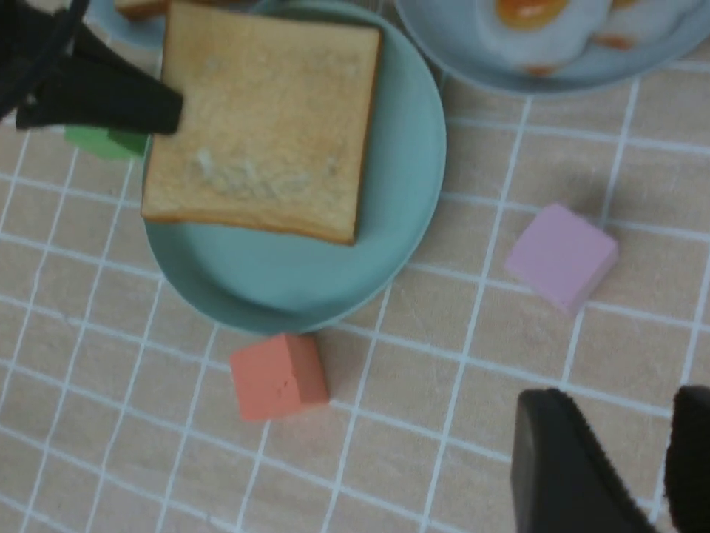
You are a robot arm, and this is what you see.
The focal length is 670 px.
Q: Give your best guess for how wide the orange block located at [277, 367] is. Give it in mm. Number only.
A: 46
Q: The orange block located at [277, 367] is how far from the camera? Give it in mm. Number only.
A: 334
